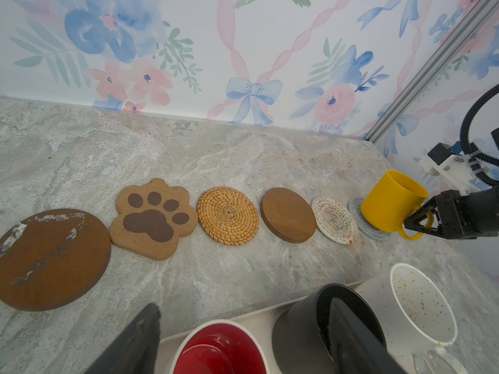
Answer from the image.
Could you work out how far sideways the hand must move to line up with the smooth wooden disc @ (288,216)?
right: 3.5 in
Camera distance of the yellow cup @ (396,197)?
about 16.8 in
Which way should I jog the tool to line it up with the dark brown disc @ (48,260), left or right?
left
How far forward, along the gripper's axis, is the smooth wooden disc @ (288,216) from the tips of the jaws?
about 11.2 in
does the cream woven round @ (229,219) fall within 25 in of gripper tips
yes
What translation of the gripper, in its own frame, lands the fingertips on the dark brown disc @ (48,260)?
left: 8.1 in, down: 3.7 in and forward: 5.1 in
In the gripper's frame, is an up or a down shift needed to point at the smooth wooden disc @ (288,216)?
down
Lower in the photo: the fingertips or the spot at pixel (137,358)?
the spot at pixel (137,358)
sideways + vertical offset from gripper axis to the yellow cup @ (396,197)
right: 11.5 in and down: 5.0 in
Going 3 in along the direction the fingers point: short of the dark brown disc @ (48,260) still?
yes
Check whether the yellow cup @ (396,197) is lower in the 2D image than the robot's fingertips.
no
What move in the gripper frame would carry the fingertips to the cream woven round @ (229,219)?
left: 0.6 in, down: 5.1 in and forward: 9.8 in
